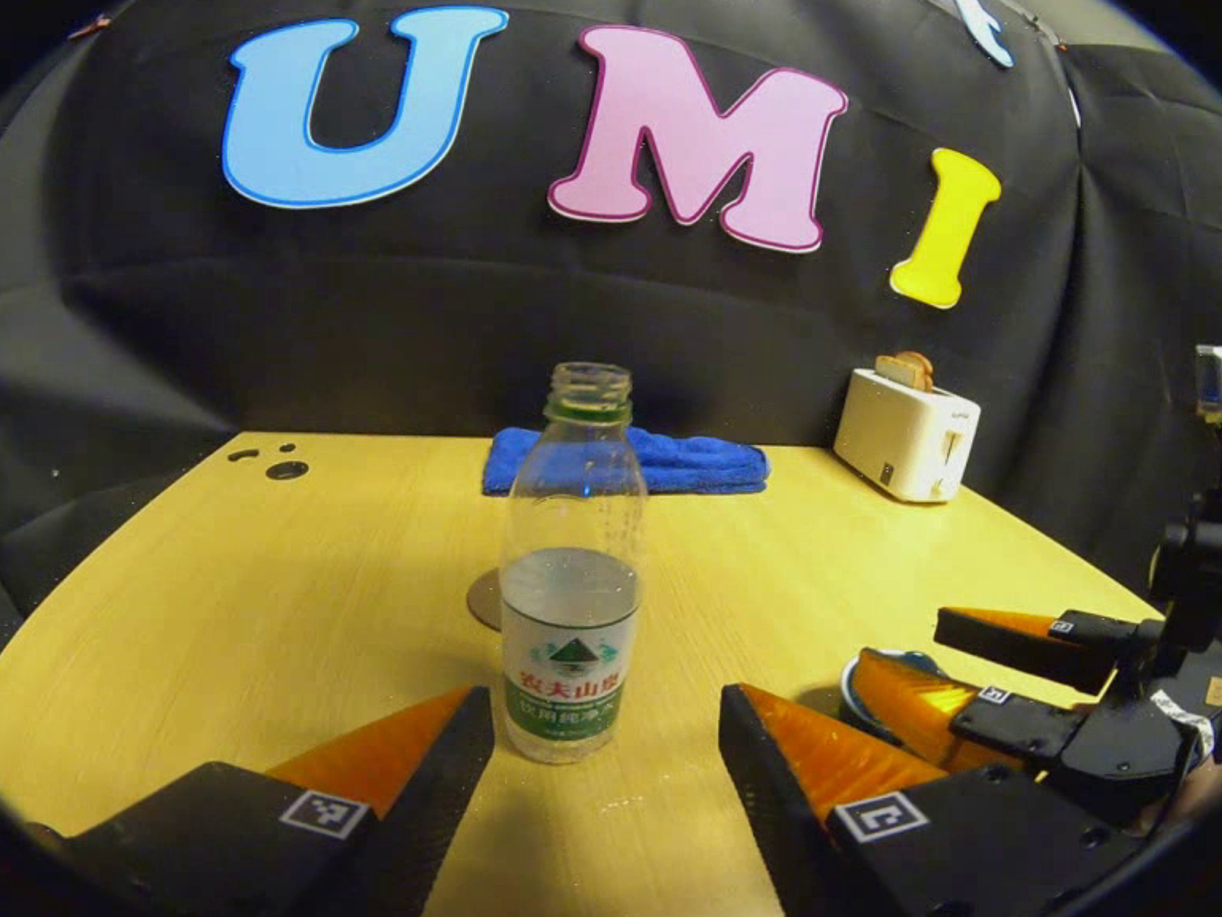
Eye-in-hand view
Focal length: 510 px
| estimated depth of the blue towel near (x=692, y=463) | 23.1 inches |
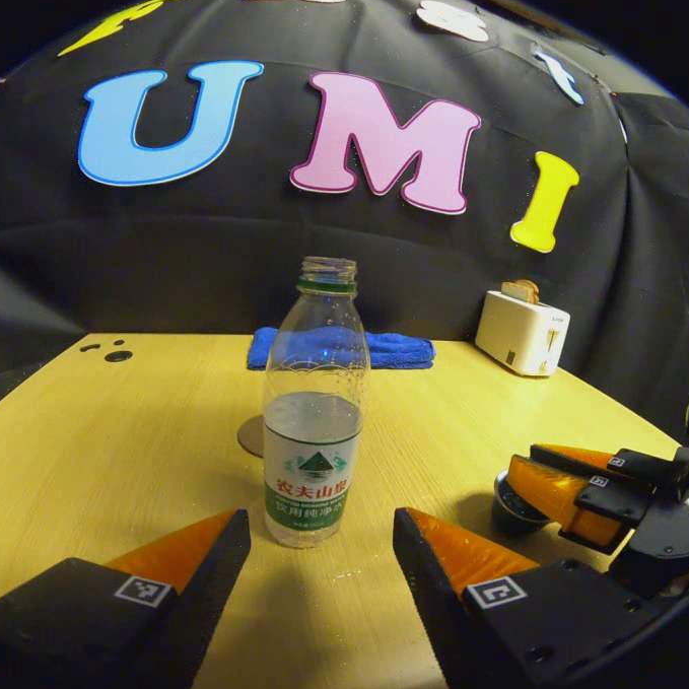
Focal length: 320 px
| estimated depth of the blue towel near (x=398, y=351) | 22.5 inches |
